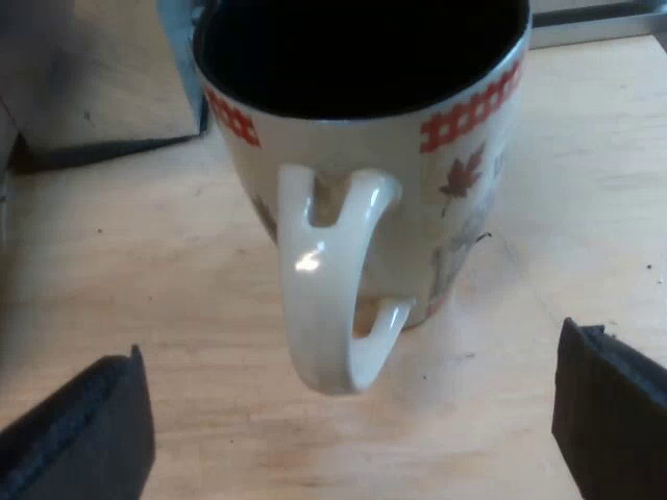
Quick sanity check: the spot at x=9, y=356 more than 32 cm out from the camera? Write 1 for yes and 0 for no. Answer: 0
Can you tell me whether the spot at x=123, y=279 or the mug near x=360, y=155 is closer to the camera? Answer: The mug near x=360, y=155
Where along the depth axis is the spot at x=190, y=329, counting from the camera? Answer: Around 22.8 cm
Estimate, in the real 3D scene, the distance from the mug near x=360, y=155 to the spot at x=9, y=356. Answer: Around 16.2 cm
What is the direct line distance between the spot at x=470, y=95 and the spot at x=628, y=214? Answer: Around 13.2 cm
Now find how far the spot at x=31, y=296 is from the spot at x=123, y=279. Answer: Around 3.6 cm
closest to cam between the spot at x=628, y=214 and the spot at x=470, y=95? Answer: The spot at x=470, y=95
